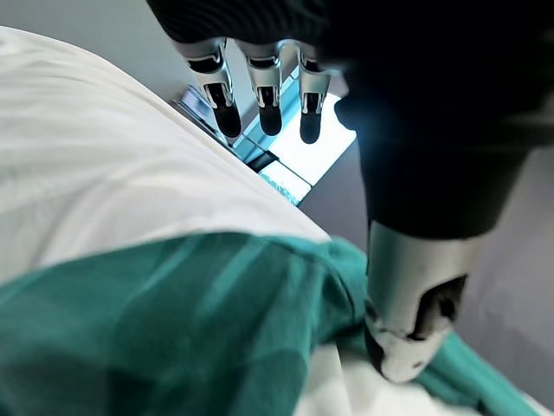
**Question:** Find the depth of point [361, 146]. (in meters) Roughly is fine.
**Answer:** approximately 0.06 metres

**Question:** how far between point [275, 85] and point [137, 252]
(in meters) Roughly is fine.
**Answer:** approximately 0.13 metres

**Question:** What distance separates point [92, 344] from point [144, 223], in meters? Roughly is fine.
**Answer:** approximately 0.08 metres

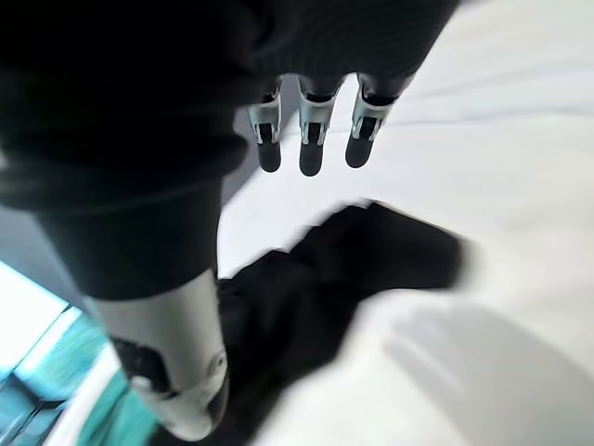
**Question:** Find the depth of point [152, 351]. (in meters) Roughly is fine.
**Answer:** approximately 0.07 metres

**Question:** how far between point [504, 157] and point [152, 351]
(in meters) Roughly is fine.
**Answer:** approximately 0.35 metres

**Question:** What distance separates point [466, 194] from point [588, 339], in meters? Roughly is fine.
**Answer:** approximately 0.16 metres

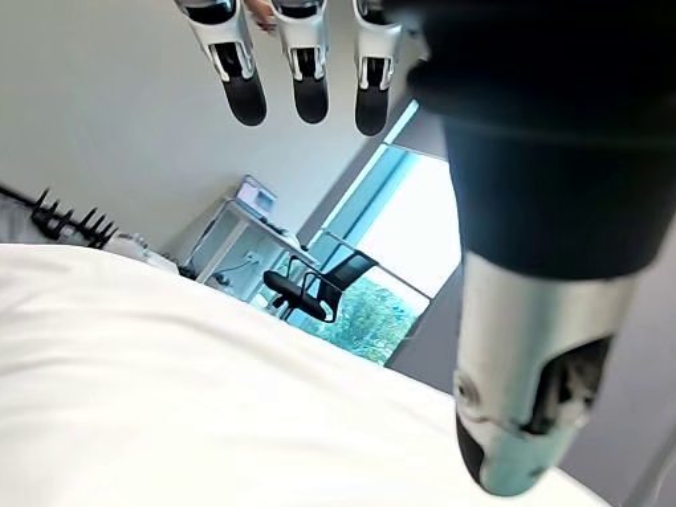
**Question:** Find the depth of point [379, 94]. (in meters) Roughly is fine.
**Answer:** approximately 0.19 metres

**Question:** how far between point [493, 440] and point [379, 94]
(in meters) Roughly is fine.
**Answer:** approximately 0.16 metres

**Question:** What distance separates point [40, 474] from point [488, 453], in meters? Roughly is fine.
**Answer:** approximately 0.21 metres

